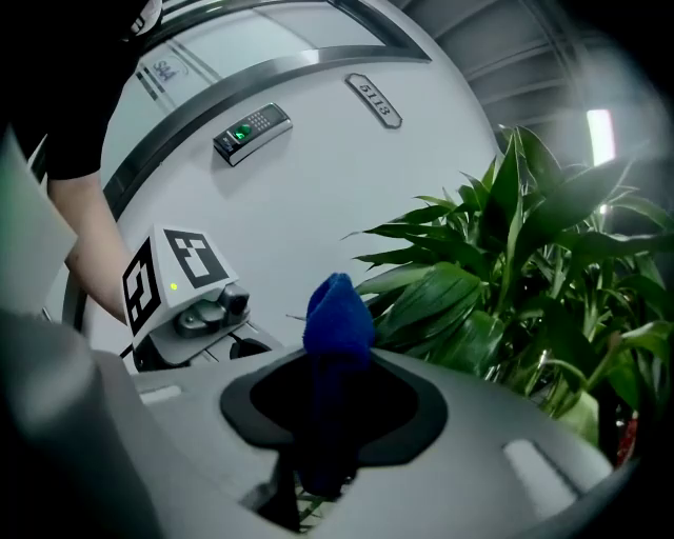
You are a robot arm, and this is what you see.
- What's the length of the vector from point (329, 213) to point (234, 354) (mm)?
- 370 mm
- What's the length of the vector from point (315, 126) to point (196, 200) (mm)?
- 365 mm
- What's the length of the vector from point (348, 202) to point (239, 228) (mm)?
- 287 mm
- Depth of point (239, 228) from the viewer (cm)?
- 33.0 cm
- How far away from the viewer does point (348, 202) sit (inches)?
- 16.6 in
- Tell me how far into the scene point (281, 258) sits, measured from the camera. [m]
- 0.376 m
